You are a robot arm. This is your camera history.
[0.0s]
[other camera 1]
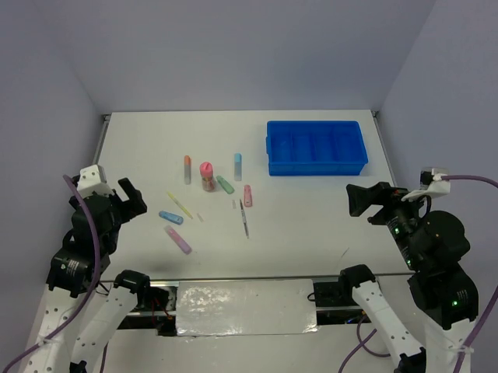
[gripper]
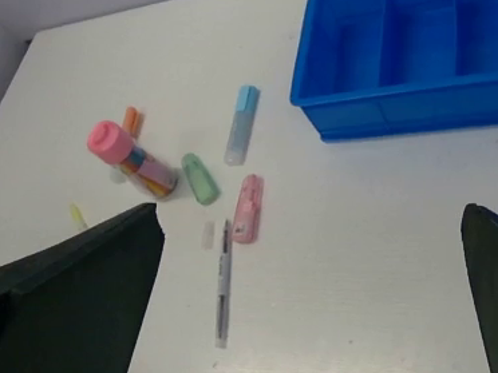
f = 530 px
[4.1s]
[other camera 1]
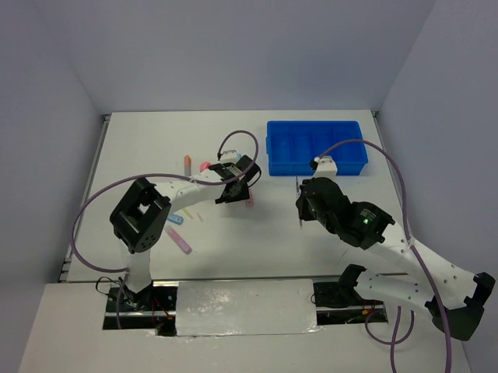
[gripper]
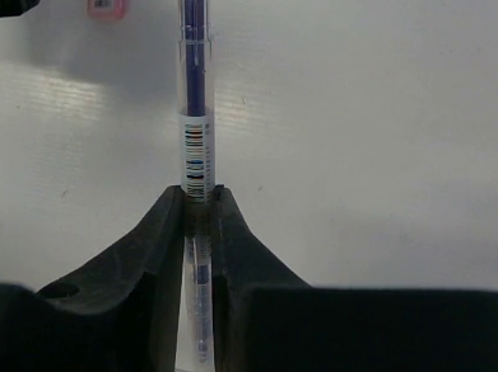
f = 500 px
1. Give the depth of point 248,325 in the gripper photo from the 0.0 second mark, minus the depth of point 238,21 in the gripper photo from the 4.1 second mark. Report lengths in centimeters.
21.8 centimeters
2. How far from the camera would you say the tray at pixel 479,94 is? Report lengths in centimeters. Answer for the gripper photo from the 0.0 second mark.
48.2 centimeters
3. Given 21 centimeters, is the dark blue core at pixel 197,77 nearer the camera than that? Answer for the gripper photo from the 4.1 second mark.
yes
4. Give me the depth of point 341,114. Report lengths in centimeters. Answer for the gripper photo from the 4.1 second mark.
33.9 centimeters
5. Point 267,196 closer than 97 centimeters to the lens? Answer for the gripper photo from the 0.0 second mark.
yes
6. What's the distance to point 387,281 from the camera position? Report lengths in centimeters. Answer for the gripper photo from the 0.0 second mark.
50.7 centimeters
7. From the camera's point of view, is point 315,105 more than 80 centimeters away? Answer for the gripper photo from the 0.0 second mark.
no
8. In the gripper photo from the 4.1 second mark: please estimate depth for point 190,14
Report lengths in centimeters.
12.3 centimeters
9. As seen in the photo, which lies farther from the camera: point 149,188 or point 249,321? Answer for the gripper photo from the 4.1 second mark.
point 149,188
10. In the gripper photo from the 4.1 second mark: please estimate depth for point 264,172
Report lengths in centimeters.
34.7 centimeters
